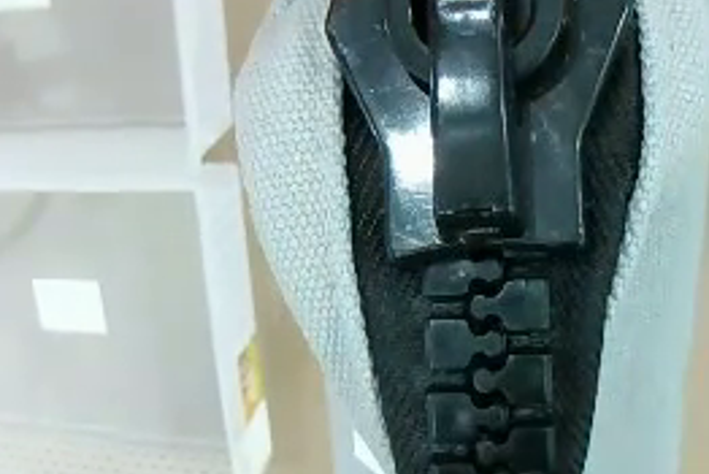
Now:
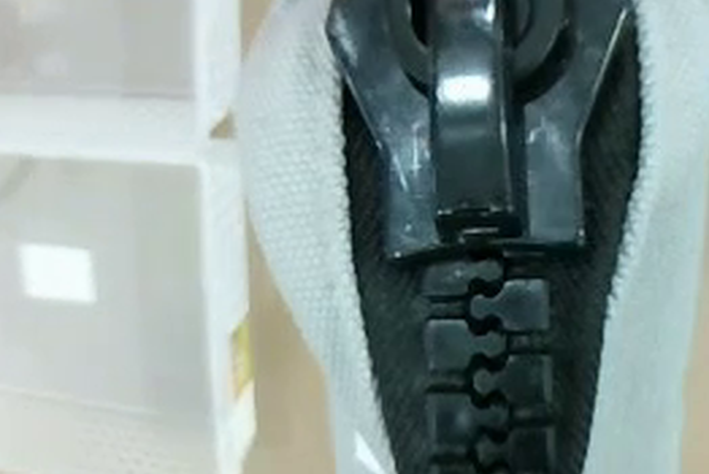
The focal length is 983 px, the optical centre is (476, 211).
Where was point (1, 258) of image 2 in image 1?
[15, 294]
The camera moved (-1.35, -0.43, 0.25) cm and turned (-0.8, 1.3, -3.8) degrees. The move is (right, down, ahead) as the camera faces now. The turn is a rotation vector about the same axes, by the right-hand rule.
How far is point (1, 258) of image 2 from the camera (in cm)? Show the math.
Match in image 1: (15, 294)
Lens distortion: too large to triangulate
Depth ≈ 59.0 cm
